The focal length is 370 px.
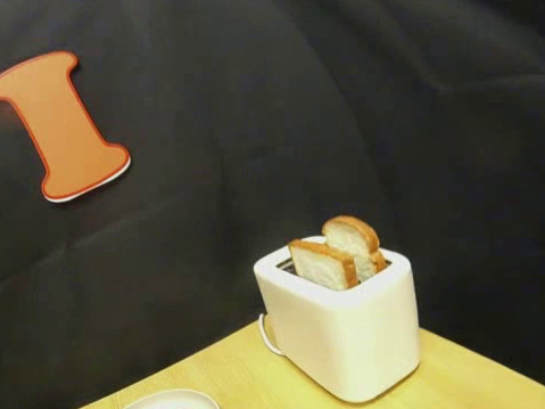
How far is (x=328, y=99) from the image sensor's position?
2.487 feet

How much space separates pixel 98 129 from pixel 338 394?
0.567 m

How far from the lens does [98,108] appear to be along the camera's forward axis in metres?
0.557

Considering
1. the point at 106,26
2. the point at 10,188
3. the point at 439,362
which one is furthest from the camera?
the point at 106,26

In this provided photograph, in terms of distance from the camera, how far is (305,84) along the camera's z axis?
73.7cm

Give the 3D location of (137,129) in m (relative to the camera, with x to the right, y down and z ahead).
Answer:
(-0.217, -0.153, 0.587)

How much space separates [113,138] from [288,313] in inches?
16.49

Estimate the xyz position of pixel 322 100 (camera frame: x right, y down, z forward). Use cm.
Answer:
(12.0, -25.0, 75.3)

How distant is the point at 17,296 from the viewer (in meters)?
0.481

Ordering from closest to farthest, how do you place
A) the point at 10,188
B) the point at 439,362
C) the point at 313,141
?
the point at 439,362 < the point at 10,188 < the point at 313,141

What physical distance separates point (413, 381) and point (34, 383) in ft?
2.072

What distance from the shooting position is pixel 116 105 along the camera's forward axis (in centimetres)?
57.2

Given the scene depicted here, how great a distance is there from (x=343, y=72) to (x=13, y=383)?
3.120ft

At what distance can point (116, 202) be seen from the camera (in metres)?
0.569

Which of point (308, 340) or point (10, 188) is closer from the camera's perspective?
point (308, 340)

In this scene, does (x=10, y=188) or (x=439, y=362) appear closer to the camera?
(x=439, y=362)

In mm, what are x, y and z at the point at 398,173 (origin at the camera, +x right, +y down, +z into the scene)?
(261, -82, 719)

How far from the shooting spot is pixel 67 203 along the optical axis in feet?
1.741

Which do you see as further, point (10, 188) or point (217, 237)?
point (217, 237)

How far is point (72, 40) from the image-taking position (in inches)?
21.14

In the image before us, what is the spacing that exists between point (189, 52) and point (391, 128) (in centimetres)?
40.5

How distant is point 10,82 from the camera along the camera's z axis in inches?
19.05

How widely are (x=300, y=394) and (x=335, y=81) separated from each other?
65.9 centimetres
